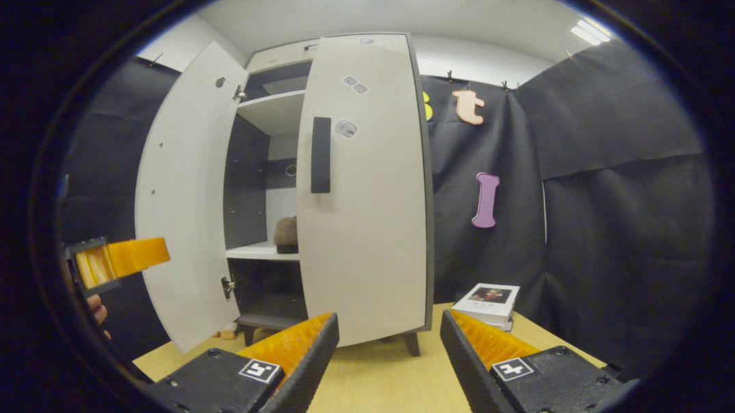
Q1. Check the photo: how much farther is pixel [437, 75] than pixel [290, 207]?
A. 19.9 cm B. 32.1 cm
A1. B

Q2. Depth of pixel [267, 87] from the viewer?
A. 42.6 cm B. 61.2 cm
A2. B

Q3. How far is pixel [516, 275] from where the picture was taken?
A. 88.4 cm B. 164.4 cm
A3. A

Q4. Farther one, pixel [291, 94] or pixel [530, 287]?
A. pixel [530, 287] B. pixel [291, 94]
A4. A

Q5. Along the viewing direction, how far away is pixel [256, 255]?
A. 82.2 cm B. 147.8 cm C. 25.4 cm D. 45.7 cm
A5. D

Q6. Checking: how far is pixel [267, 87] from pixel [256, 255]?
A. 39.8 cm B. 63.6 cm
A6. B

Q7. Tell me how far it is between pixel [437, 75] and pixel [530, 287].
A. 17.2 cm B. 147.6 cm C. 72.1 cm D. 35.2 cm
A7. B

